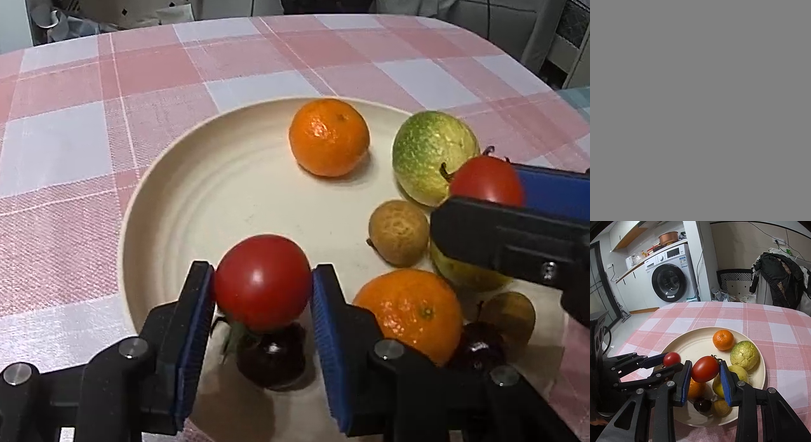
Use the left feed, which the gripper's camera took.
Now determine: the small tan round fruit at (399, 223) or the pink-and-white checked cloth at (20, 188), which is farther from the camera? pink-and-white checked cloth
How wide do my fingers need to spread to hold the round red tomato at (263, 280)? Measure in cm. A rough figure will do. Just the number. 3
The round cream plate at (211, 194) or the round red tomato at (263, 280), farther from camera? round cream plate
